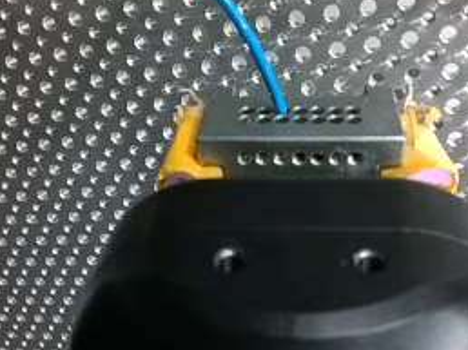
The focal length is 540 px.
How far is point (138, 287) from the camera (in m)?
0.074
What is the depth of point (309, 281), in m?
0.073
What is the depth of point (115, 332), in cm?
7.3
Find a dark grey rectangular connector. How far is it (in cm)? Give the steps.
Pixel: (338, 138)
Endpoints: (197, 146), (402, 130)
Size in pixels = sqrt((402 - 197)^2 + (146 - 130)^2) = 206 px
True size ≈ 4.7 cm
Depth = focal length * true size / size in pixels = 540 * 4.7 / 206 = 12.3 cm
